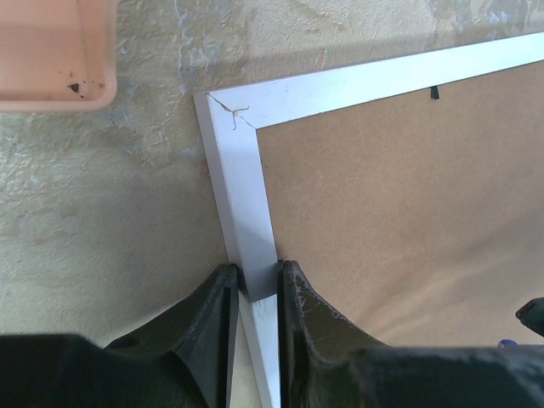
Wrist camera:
Which of the two, point column 201, row 110 or point column 484, row 321, is further from the camera? Point column 484, row 321.
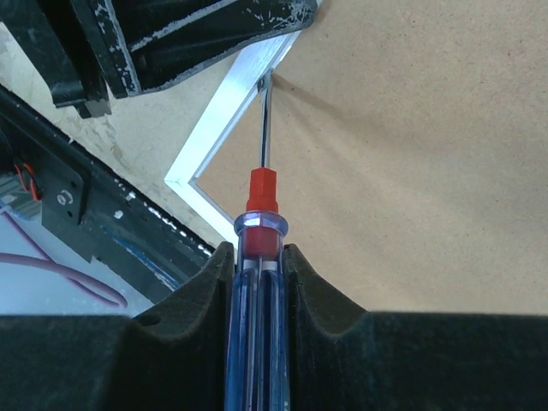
Which of the two, point column 252, row 197 or point column 448, row 157, is further from the camera? Point column 448, row 157.
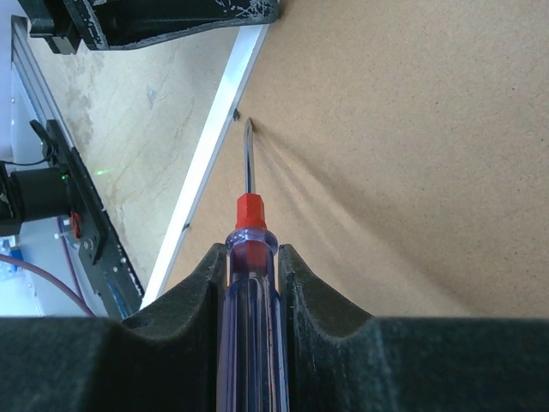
Which of the two, point column 420, row 130 or point column 250, row 152, is further from the camera? Point column 250, row 152.
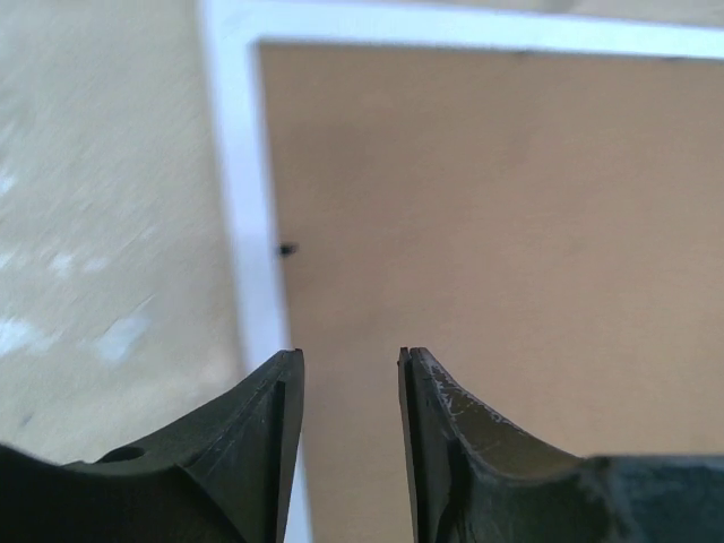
Which of the two, point column 69, row 503 or point column 234, row 110, is further from the camera? Point column 234, row 110.
